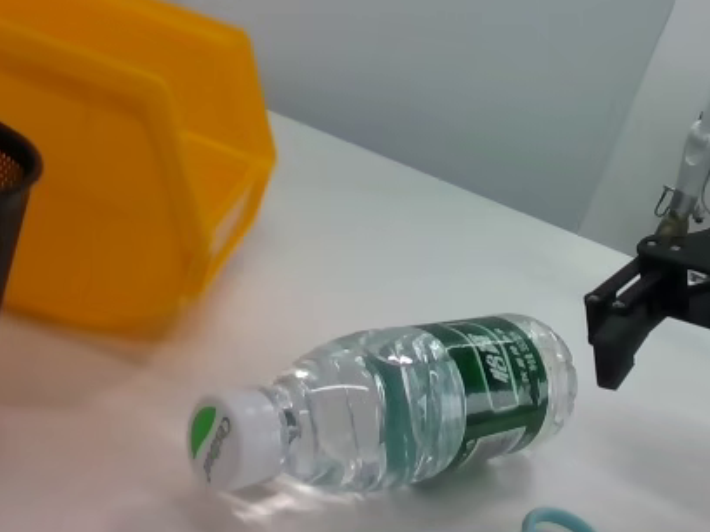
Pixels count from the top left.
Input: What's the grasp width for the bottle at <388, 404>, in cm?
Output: 6
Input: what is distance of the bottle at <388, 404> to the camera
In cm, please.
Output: 39
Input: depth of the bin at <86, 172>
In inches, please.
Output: 16
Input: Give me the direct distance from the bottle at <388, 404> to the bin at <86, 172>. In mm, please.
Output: 150
